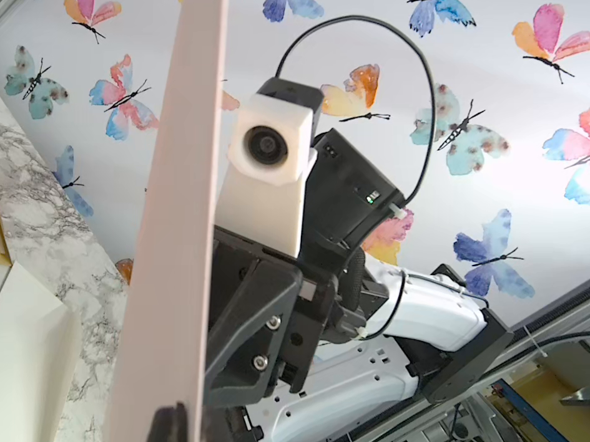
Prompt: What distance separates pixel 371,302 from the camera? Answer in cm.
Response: Depth: 36.4 centimetres.

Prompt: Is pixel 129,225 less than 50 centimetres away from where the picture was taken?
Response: no

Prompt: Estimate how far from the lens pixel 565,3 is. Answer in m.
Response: Pixel 565,3 sits about 0.771 metres away.

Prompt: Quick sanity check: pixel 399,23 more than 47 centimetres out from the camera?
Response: yes

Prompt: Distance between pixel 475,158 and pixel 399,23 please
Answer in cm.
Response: Close to 24.7 centimetres.

